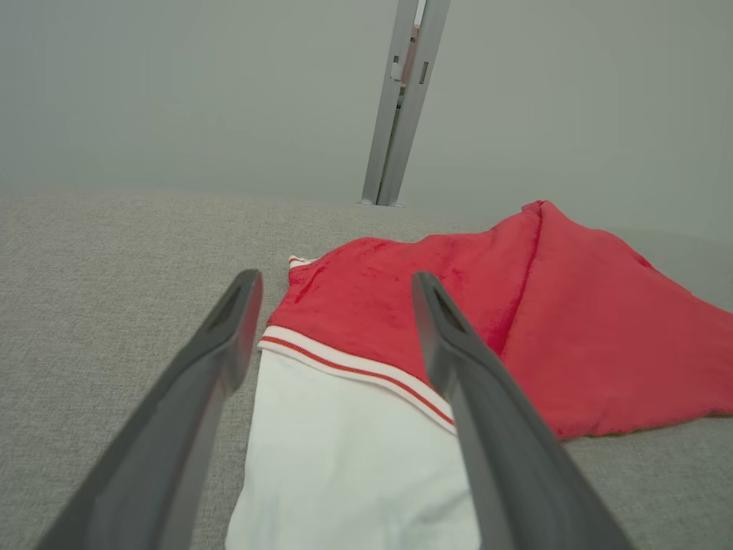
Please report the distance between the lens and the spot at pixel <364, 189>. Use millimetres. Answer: Approximately 743 millimeters.
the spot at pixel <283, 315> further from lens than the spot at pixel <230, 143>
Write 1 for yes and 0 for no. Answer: 0
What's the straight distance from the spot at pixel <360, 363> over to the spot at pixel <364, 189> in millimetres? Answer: I'd say 569 millimeters.
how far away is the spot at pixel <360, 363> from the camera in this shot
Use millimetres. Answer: Looks like 221 millimeters.
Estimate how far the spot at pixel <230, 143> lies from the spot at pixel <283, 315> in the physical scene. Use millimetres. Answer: Around 521 millimeters.
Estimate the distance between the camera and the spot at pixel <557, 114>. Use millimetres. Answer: I'd say 717 millimeters.
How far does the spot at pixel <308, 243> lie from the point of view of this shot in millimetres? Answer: 331 millimeters or so.
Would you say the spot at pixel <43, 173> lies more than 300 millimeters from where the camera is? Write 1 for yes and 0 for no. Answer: 1
